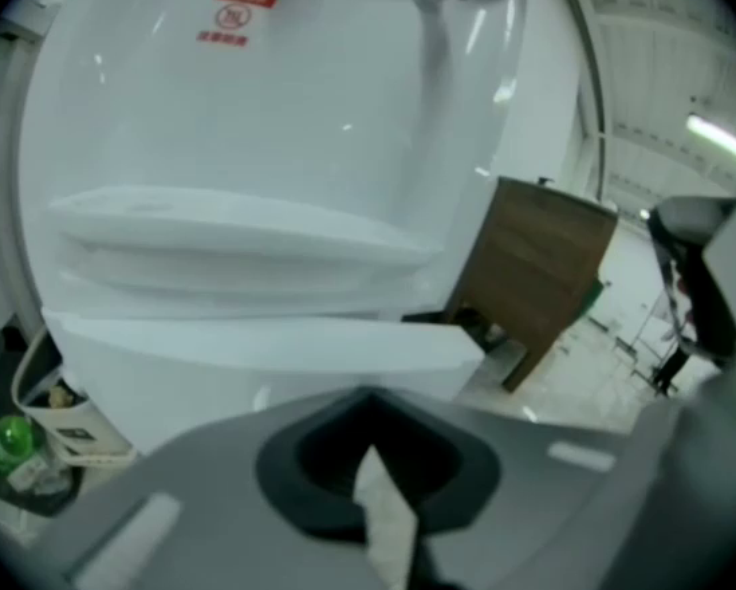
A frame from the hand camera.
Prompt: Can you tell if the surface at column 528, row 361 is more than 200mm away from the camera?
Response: yes

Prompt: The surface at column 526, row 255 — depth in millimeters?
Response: approximately 587mm

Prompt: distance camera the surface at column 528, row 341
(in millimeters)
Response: approximately 597mm

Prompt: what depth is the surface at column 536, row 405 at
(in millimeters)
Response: approximately 622mm

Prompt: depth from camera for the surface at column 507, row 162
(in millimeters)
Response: approximately 609mm

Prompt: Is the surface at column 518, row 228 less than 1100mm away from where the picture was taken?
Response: yes

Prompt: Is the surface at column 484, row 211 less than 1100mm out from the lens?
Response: yes

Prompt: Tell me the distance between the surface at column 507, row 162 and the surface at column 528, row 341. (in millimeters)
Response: approximately 680mm

